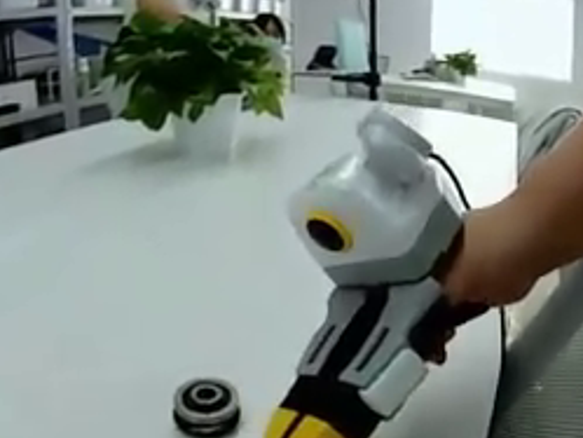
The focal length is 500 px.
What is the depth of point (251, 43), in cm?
88.1
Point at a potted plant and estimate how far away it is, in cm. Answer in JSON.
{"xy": [190, 64], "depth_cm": 85.8}
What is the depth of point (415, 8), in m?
4.69
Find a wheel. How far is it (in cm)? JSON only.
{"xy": [204, 408], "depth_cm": 30.1}
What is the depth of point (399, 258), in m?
0.23
